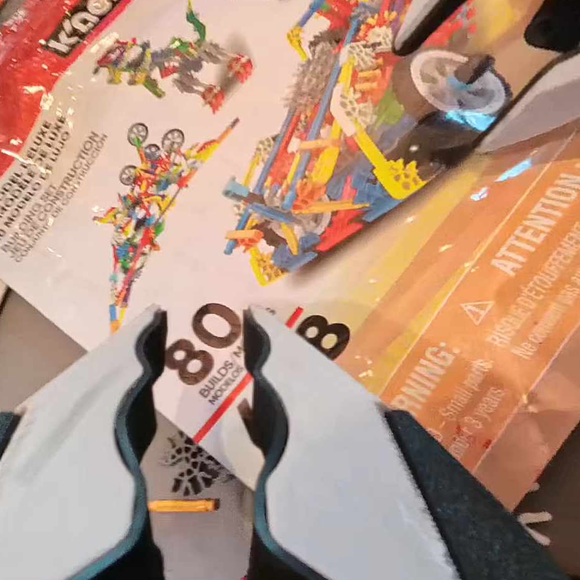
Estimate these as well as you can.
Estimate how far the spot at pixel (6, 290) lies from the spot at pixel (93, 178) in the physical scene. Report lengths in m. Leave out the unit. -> 0.064
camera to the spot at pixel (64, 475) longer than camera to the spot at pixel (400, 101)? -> No
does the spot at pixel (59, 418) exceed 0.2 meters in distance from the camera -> No
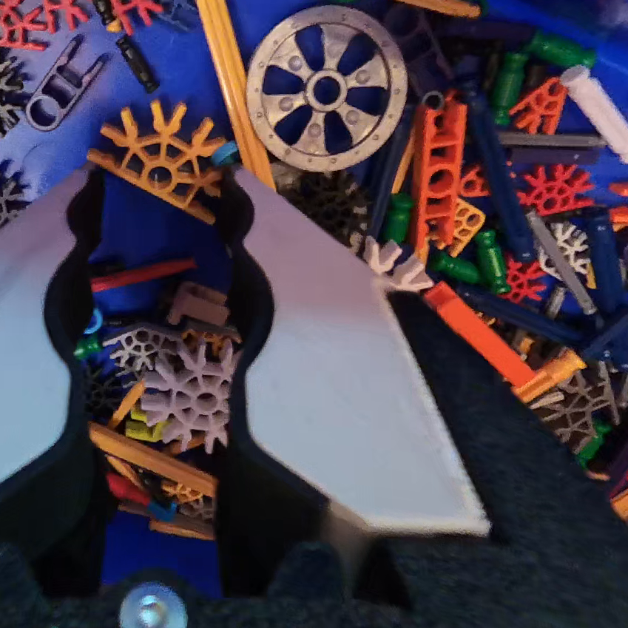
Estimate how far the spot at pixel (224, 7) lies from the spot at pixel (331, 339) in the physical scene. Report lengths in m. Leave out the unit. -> 0.084
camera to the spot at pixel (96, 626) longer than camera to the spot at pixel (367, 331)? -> No
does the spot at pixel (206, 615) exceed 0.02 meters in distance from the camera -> Yes
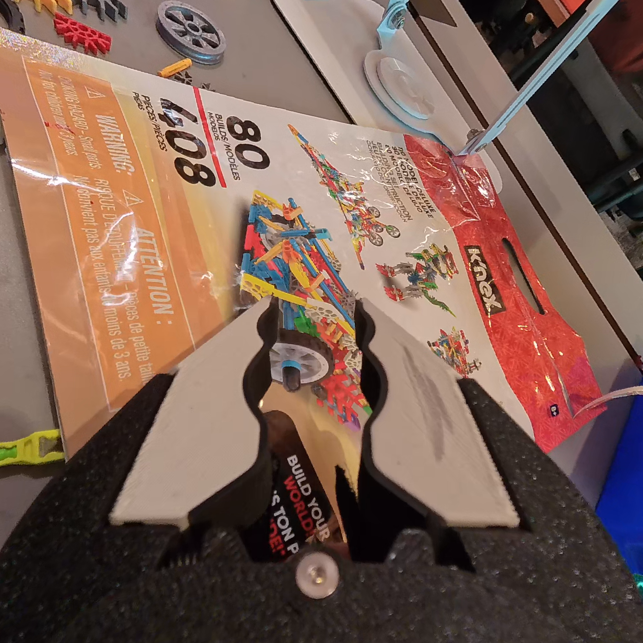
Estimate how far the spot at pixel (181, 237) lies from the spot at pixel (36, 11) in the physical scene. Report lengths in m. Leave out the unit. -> 0.135
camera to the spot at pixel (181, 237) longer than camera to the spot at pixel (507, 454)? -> Yes
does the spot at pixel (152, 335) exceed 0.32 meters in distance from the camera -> No
